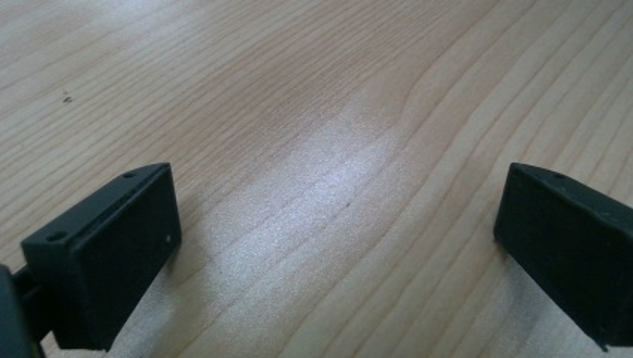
Report the depth value at the spot at pixel (x=279, y=35). (Unit: cm) Just the number.
=> 12.6
Give me the depth of the spot at pixel (x=248, y=285). (Unit: cm) Just the number.
=> 9.0
Could you estimate how far the spot at pixel (x=288, y=293) is from the camera in cm? Just the number.
=> 8.9
